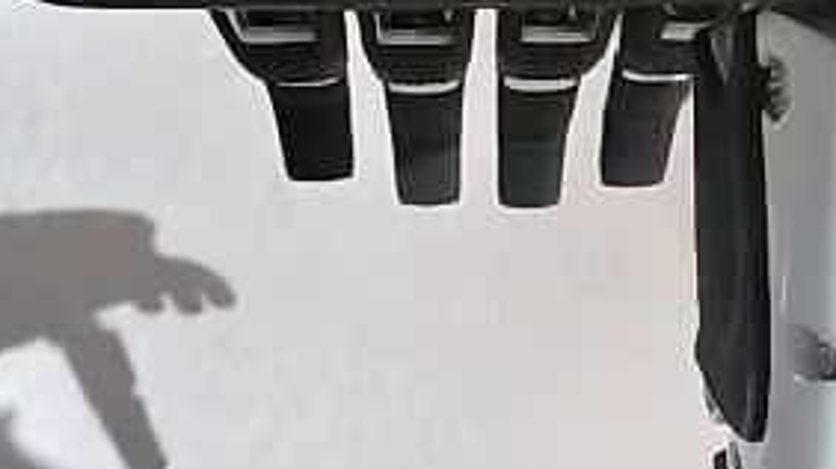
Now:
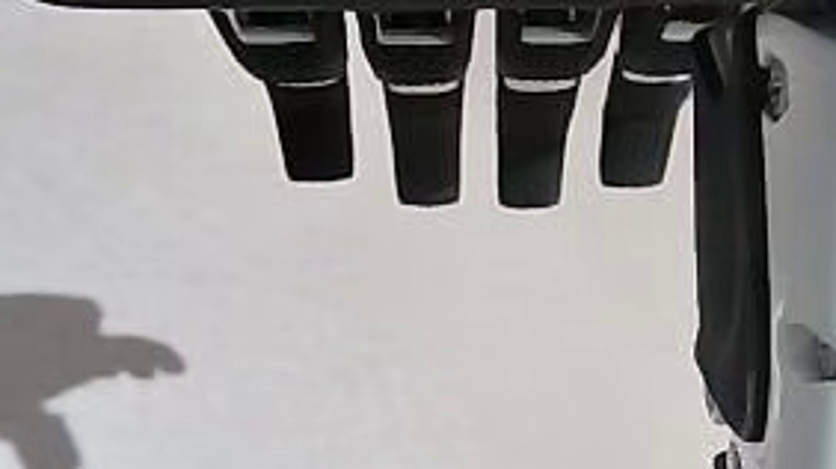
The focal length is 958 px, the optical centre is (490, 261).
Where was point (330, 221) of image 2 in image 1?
[497, 326]
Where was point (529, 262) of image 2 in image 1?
[668, 448]
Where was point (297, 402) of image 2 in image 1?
out of view
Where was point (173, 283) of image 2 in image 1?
[330, 324]
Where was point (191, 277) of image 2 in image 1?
[349, 326]
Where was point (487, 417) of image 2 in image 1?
out of view
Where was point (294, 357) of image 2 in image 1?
[409, 445]
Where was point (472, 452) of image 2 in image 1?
out of view
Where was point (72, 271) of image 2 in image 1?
[247, 275]
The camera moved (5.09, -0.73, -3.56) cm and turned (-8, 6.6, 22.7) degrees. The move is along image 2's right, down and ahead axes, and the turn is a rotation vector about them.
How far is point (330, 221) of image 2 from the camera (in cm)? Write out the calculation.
In image 1: (497, 326)
Lens distortion: small
Without the rotation = (497, 326) rotated by (8, -6.6, -22.7) degrees = (387, 209)
Shift in x = 387 - 330 = 57 px
Pixels from centre = 387 - 490 = -103 px
Depth = (focal length * move right - pixels from centre * move ahead) / shift = (958 * 5.09 - (-103) * (-3.56)) / 57 = (4876.22 - 366.68) / 57 = 4509.54 / 57 = 79.1 cm
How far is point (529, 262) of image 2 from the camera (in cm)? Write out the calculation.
In image 1: (668, 448)
Lens distortion: small
Without the rotation = (668, 448) rotated by (8, -6.6, -22.7) degrees = (587, 254)
Shift in x = 587 - 529 = 58 px
Pixels from centre = 587 - 490 = 97 px
Depth = (focal length * move right - pixels from centre * move ahead) / shift = (958 * 5.09 - 97 * (-3.56)) / 58 = (4876.22 - (-345.32)) / 58 = 5221.54 / 58 = 90.0 cm
